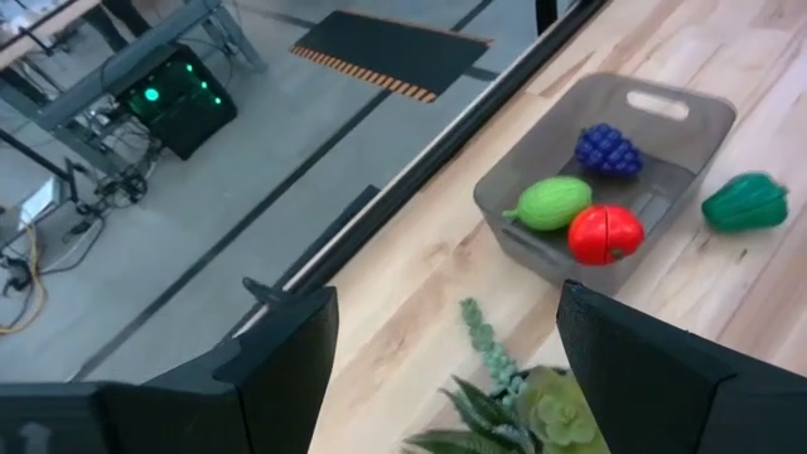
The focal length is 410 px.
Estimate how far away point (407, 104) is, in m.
2.061
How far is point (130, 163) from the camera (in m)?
2.657
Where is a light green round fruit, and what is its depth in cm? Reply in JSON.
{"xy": [556, 197], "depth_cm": 37.5}
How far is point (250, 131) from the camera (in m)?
2.465
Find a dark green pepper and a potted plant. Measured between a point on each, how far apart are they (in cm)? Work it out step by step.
Dark green pepper: at (747, 207), depth ≈ 32.3 cm
Potted plant: at (531, 418), depth ≈ 25.3 cm
Gap across the image ≈ 23.7 cm
Depth gap = 32.3 - 25.3 = 7.0 cm
Straight-line distance = sqrt(gap across the image^2 + depth gap^2) = sqrt(23.7^2 + 7.0^2) = 24.7 cm
